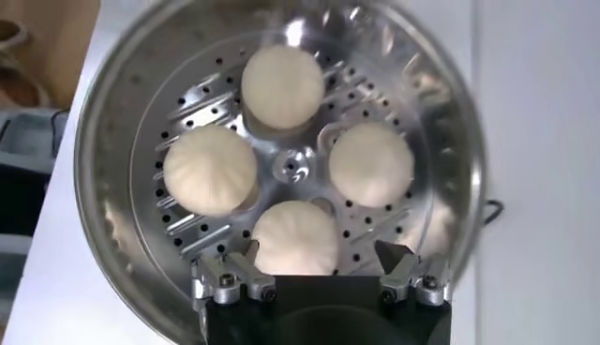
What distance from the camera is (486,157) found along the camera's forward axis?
0.240 metres

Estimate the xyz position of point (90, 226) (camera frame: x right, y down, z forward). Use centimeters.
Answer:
(-13.9, 3.4, 19.8)

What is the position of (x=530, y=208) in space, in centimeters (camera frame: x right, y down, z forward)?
(34.4, 5.3, 46.2)

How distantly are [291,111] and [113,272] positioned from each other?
6.95 inches

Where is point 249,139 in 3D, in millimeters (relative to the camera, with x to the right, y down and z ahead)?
(-51, -33, 294)

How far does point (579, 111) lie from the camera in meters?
0.503

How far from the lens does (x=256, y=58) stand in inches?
10.64

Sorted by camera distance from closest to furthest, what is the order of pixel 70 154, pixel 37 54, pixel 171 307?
pixel 171 307 < pixel 70 154 < pixel 37 54

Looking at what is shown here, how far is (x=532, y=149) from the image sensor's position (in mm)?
481

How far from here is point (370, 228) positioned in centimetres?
28.8

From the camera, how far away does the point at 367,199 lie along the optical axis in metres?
0.267

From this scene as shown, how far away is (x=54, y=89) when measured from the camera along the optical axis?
44.70 inches

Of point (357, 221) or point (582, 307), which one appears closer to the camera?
point (357, 221)

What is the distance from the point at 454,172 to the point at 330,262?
0.125 meters

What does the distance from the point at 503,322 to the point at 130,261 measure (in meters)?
0.476

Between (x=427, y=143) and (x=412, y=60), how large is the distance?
0.249ft

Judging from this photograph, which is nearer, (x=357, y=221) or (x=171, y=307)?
(x=171, y=307)

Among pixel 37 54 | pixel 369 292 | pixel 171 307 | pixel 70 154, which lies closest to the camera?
pixel 369 292

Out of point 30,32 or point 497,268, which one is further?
point 30,32

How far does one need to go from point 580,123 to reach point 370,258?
476 mm

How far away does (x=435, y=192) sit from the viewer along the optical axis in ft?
0.914

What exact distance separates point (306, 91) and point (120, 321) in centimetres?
35.9

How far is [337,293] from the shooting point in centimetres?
15.3
